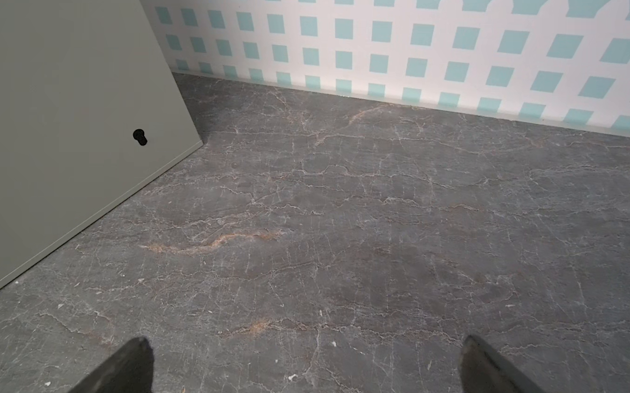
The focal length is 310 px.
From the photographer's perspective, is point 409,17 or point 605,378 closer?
point 605,378

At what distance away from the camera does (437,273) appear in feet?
1.122

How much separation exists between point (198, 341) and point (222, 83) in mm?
438

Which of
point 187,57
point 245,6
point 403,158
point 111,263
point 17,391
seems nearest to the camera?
point 17,391

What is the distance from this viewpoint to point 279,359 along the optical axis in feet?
0.994

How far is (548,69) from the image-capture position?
0.444 metres

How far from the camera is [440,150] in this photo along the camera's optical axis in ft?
1.456

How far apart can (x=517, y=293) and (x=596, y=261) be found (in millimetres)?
94

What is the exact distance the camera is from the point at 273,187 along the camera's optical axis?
427 mm

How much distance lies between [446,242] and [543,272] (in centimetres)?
9.6

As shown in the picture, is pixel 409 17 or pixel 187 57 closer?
pixel 409 17

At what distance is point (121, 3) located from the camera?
0.315 m

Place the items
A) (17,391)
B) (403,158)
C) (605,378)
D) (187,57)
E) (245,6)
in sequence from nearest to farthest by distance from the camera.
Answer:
(605,378) < (17,391) < (403,158) < (245,6) < (187,57)

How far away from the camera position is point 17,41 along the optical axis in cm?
27.0

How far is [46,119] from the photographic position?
0.317 metres

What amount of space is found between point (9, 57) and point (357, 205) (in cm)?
37.9

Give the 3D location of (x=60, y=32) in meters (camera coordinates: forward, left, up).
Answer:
(0.290, 0.248, 0.150)

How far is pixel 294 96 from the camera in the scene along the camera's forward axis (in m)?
0.545

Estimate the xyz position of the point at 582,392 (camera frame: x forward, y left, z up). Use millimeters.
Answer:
(275, -221, -151)

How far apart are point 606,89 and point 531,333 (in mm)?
354

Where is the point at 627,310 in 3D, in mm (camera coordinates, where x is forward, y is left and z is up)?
(310, -293, -99)

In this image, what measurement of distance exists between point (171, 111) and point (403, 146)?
0.328 m

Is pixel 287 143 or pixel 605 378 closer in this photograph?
pixel 605 378
